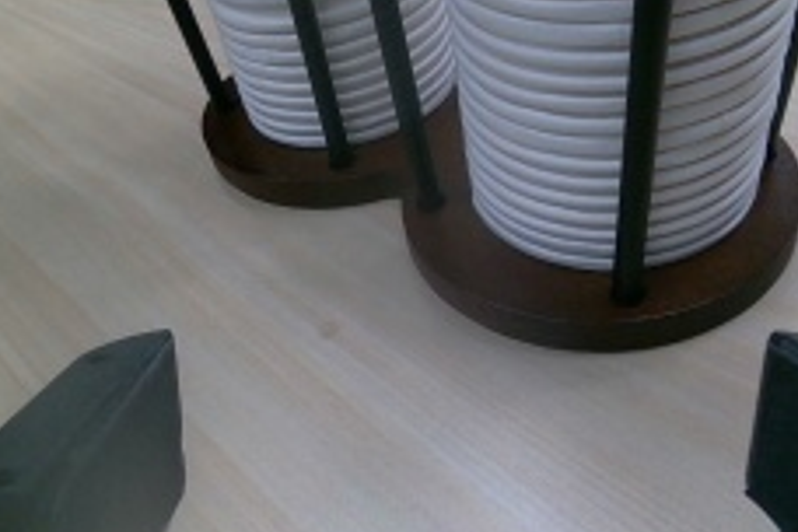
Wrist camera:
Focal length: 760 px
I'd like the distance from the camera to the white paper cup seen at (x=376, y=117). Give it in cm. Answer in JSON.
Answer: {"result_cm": 23.6}
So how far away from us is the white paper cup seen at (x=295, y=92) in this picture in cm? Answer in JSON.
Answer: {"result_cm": 22.8}
